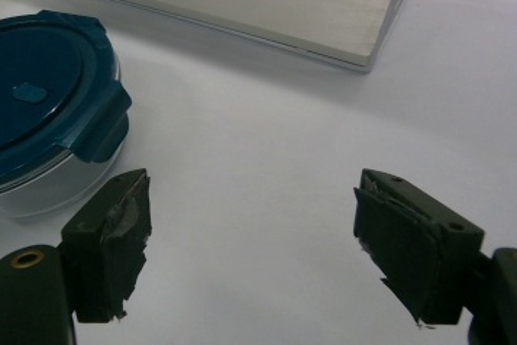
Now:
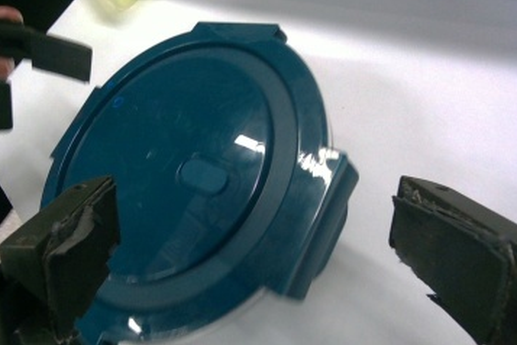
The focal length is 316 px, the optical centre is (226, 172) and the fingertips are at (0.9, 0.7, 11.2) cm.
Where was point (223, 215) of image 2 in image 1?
[41, 114]
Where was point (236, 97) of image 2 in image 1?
[61, 53]
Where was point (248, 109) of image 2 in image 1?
[68, 59]
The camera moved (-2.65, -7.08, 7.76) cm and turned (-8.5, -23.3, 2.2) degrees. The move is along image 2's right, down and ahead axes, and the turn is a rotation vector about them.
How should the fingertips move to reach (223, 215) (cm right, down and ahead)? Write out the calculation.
Match in image 1: (41, 114)
Lens distortion: small
Corrected for the turn = (41, 114) rotated by (8.5, 23.3, -2.2) degrees = (181, 79)
Disparity in y = 79 - 215 = -136 px
Pixels from centre = 79 - 172 = -93 px
Depth = (focal length × move down - pixels from centre × move ahead) / disparity = (316 × (-7.08) - (-93) × 7.76) / (-136) = (-2237.28 - (-721.68)) / (-136) = -1515.6 / (-136) = 11.1 cm
Right of the camera = (x - centre x) × depth / focal length = (223 - 226) × 11.1 / 316 = -0.1 cm
Down from the camera = (y - centre y) × depth / focal length = (215 - 172) × 11.1 / 316 = 1.5 cm
From the fingertips = (right, down, depth) - fingertips = (-0.1, 1.5, 11.1) - (0.9, 0.7, 11.2) = (-1.0, 0.8, -0.1) cm
Between the fingers? yes
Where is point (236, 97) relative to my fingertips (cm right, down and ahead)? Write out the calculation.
Match in image 1: (61, 53)
Lens distortion: small
Corrected for the turn = (61, 53) rotated by (8.5, 23.3, -2.2) degrees = (192, 18)
Disparity in y = 18 - 97 = -79 px
Pixels from centre = 18 - 172 = -154 px
Depth = (focal length × move down - pixels from centre × move ahead) / disparity = (316 × (-7.08) - (-154) × 7.76) / (-79) = (-2237.28 - (-1195.04)) / (-79) = -1042.24 / (-79) = 13.2 cm
Right of the camera = (x - centre x) × depth / focal length = (236 - 226) × 13.2 / 316 = 0.4 cm
Down from the camera = (y - centre y) × depth / focal length = (97 - 172) × 13.2 / 316 = -3.1 cm
From the fingertips = (right, down, depth) - fingertips = (0.4, -3.1, 13.2) - (0.9, 0.7, 11.2) = (-0.5, -3.8, 2.0) cm
Between the fingers? no
